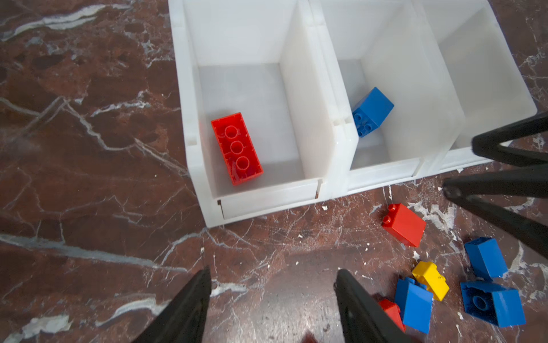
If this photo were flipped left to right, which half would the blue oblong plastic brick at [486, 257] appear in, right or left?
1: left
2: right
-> 1: left
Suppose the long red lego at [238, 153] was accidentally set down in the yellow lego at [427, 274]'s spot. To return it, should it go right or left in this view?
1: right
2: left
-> 2: left
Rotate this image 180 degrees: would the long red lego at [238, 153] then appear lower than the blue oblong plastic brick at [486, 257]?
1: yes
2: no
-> 1: yes
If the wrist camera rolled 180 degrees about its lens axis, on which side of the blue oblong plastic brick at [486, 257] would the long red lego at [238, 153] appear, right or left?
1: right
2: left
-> 1: right
